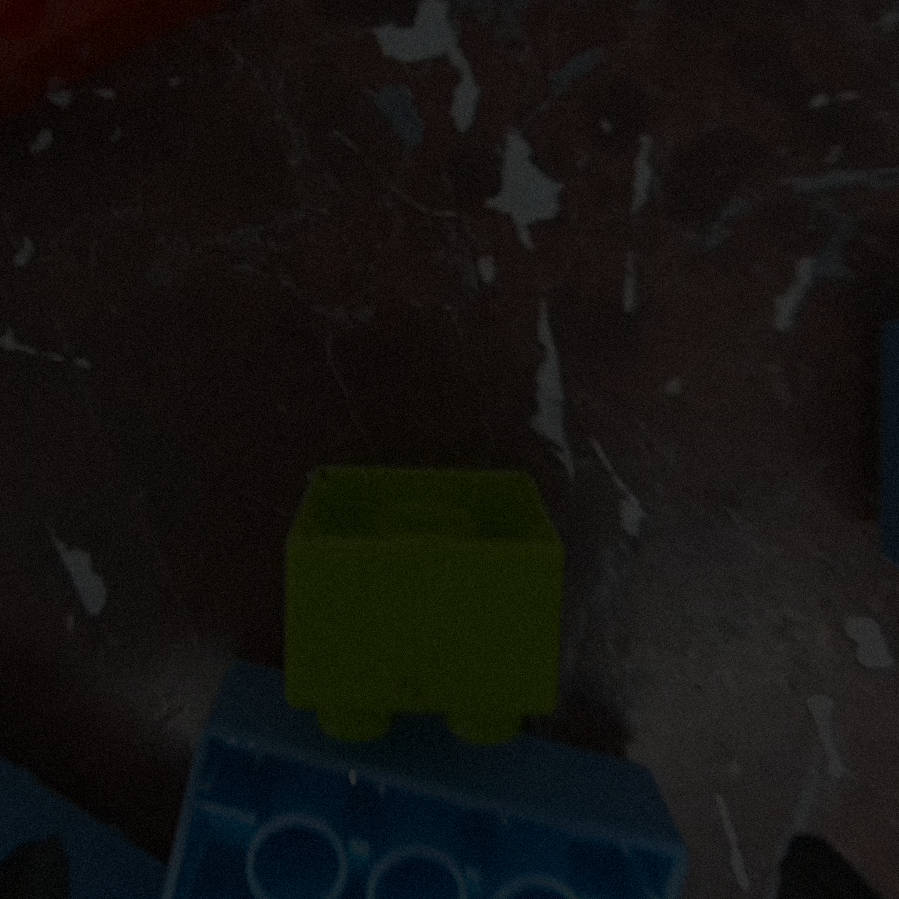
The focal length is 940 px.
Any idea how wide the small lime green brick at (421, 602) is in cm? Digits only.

3.2

